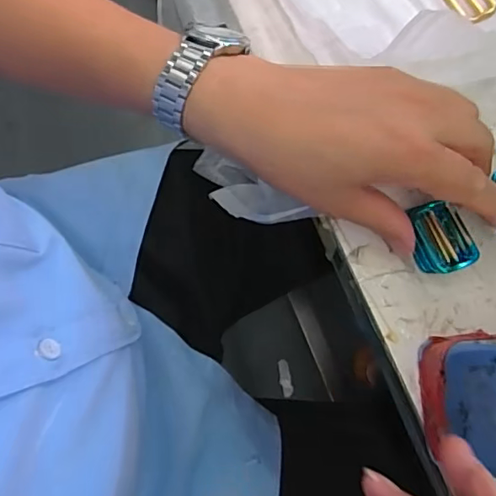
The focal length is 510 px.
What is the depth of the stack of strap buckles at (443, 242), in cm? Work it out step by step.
Opposite edges: (428, 202), (451, 272)
True span ≈ 4.7 cm
Span in the image = √((451 − 428)² + (272 − 202)²) = 74 px
Distance from the camera = focal length × true span ÷ span in the image = 510 × 4.7 ÷ 74 = 32.4 cm
